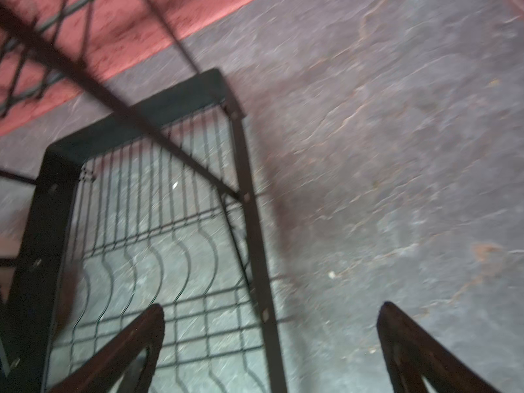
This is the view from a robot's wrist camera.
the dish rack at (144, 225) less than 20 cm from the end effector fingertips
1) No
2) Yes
1
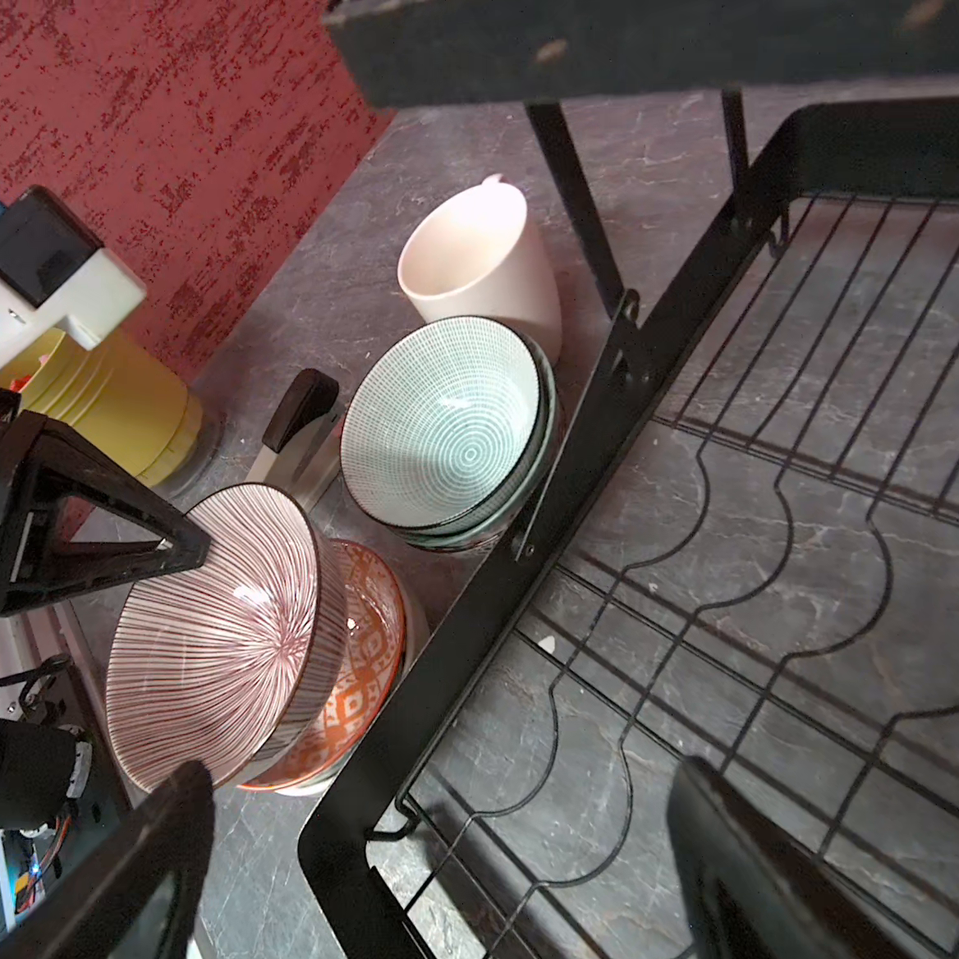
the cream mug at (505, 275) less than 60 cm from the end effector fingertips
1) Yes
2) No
1
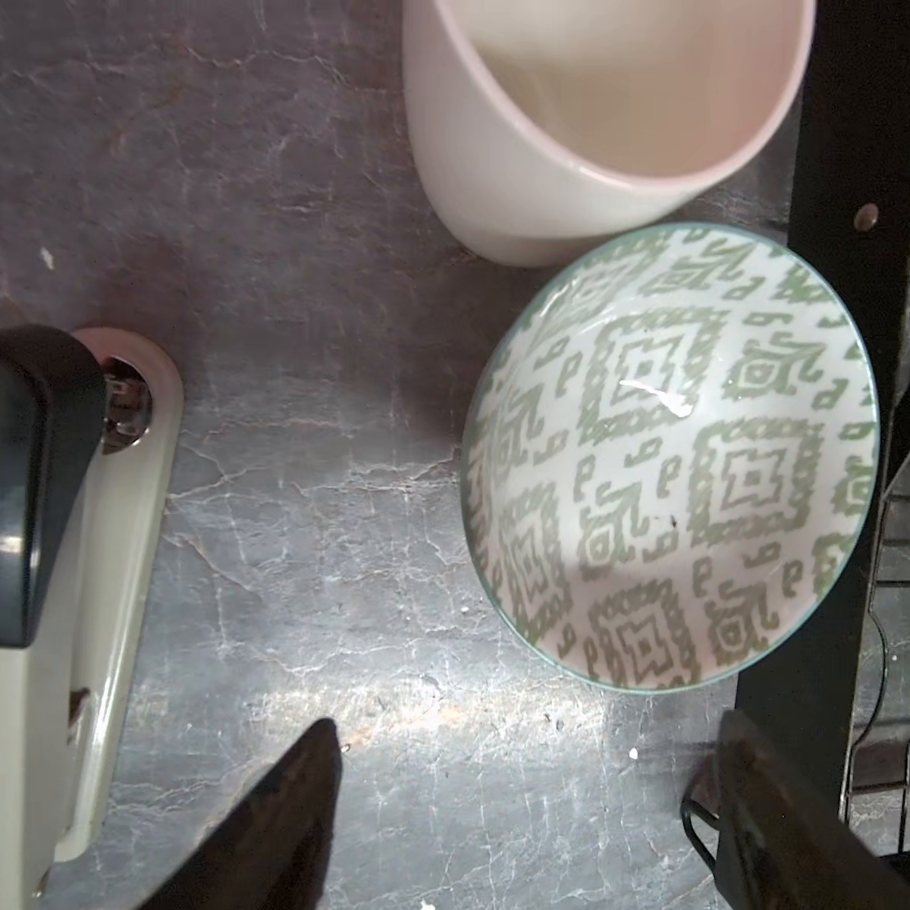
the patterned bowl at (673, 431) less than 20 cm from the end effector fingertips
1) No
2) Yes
2
